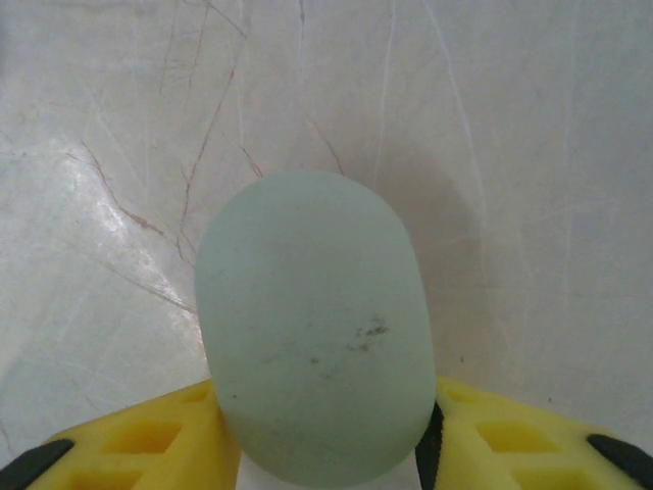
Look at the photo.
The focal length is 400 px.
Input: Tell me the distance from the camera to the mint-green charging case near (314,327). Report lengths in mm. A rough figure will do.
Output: About 71 millimeters
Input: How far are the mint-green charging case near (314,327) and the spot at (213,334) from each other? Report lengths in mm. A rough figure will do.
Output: About 19 millimeters
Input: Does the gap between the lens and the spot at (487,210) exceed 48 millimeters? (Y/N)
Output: Y
